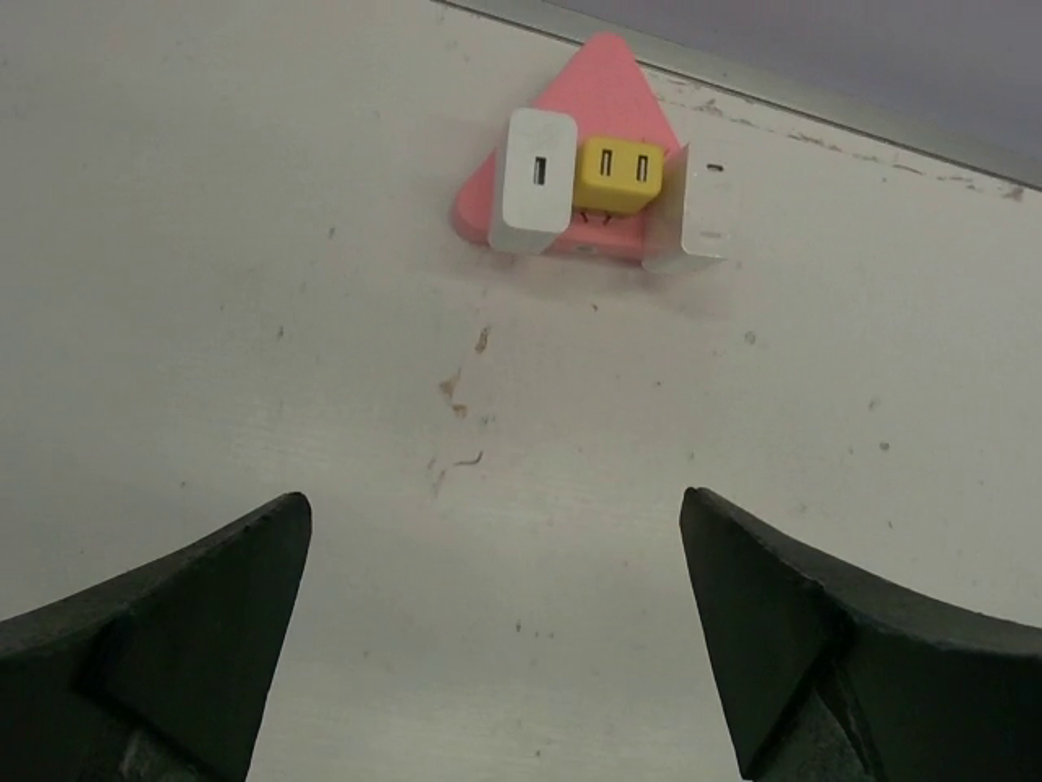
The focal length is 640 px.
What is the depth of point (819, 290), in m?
0.396
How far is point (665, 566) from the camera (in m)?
0.349
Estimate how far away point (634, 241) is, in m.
0.343
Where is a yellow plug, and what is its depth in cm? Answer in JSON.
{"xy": [616, 170], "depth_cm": 29.7}
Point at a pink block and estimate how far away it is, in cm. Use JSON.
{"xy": [603, 88], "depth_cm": 33.5}
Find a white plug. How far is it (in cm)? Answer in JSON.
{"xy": [538, 150], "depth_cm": 28.1}
